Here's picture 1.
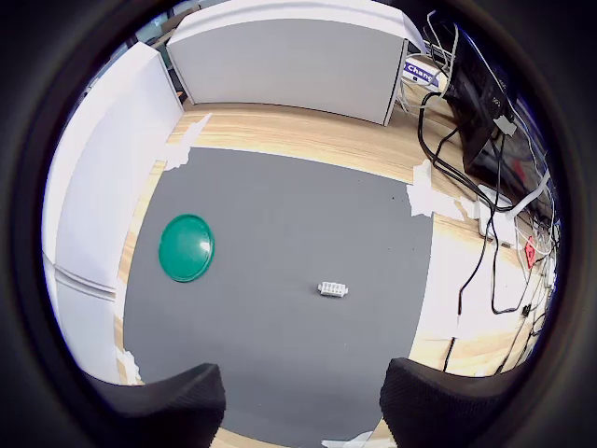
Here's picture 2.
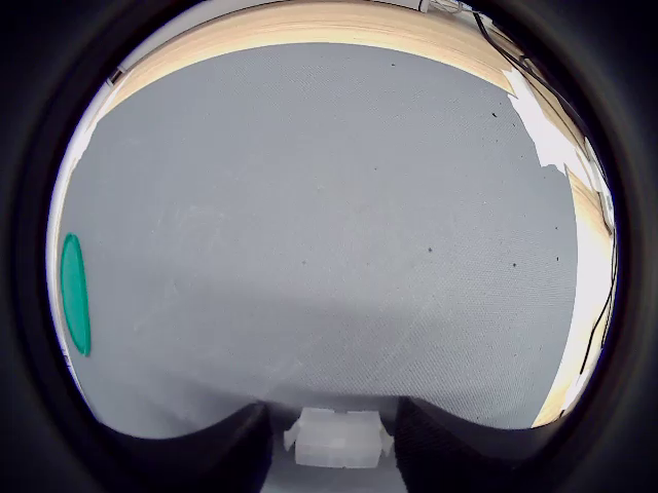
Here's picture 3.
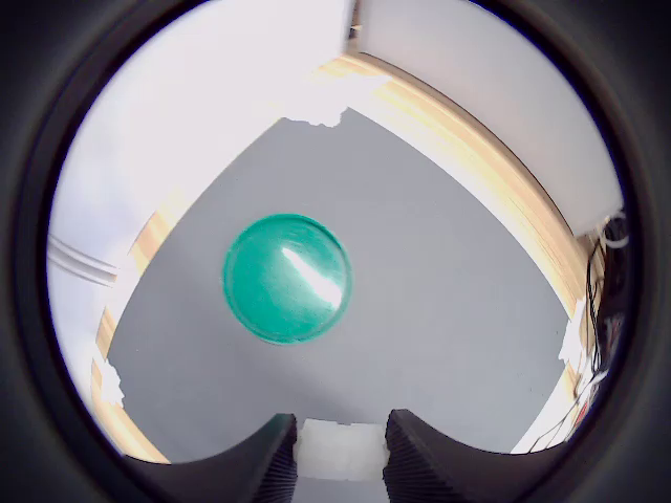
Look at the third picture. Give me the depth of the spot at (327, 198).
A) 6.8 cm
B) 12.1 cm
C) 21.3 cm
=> C
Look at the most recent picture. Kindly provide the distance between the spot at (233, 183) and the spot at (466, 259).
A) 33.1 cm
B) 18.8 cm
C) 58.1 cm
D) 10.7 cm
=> B
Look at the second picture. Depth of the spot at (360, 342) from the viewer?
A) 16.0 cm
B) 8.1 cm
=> B
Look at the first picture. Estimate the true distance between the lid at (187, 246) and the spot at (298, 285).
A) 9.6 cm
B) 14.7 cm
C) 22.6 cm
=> B
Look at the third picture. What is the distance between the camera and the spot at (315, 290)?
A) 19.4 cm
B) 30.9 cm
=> A
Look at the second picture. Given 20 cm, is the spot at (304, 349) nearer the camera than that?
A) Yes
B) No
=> A
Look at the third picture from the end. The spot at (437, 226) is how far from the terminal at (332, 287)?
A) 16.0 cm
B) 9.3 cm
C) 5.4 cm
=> A
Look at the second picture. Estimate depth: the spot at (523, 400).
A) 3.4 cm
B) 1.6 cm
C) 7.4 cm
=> C
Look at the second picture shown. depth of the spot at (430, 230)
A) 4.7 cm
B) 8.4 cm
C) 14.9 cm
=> B
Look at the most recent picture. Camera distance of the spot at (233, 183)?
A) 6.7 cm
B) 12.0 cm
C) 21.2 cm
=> C
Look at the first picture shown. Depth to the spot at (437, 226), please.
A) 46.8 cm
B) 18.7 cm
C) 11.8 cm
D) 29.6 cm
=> D
